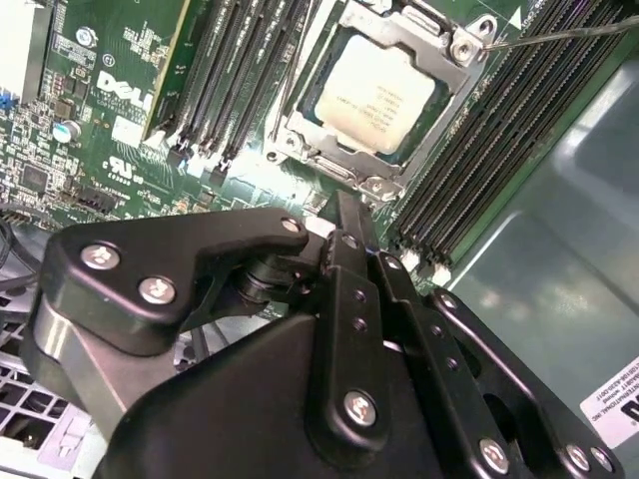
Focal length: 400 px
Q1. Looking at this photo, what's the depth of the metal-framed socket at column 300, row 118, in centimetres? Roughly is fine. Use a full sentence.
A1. The metal-framed socket at column 300, row 118 has a depth from the camera of 18 cm.

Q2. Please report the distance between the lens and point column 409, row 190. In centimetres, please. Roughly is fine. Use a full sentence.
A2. In this image, the depth of point column 409, row 190 is roughly 20 cm.

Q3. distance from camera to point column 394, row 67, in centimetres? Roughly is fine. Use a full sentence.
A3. Point column 394, row 67 sits 17 cm from the camera.

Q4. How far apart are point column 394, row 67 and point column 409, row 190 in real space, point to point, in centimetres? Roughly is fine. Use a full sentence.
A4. Point column 394, row 67 and point column 409, row 190 are 6 cm apart.

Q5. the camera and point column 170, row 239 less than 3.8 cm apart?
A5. no

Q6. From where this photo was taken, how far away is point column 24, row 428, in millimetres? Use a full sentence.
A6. Point column 24, row 428 lies at roughly 194 mm from the camera.

